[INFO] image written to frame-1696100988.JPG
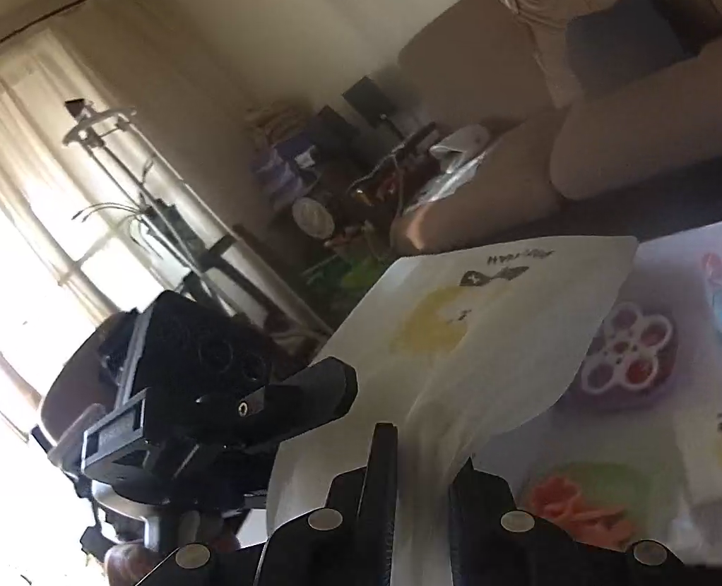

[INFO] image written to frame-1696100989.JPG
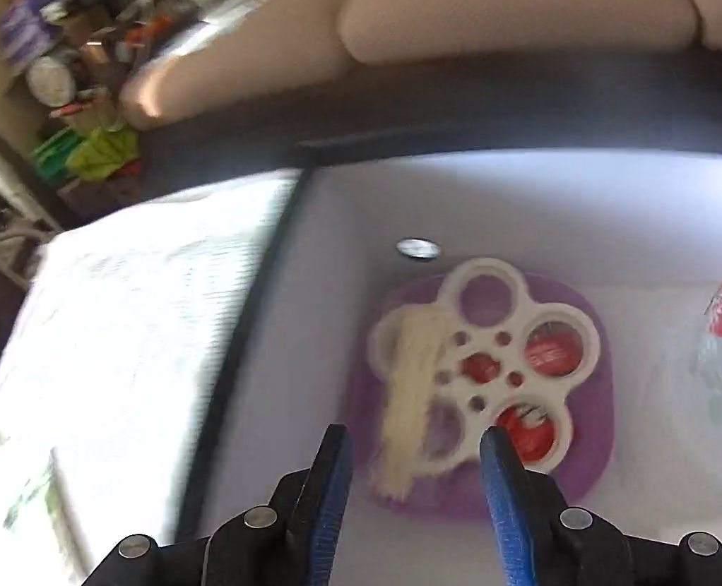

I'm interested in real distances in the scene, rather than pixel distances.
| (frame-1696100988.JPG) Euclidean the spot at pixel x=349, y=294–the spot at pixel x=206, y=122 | 124 centimeters |
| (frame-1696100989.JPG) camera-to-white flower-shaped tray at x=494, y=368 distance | 21 centimeters |
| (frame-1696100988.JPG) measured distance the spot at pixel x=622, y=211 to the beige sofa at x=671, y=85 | 35 centimeters |
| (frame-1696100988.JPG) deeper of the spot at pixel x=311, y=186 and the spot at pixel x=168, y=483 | the spot at pixel x=311, y=186 |
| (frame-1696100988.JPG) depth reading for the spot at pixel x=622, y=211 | 89 centimeters |
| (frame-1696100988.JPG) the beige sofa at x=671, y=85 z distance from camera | 76 centimeters |
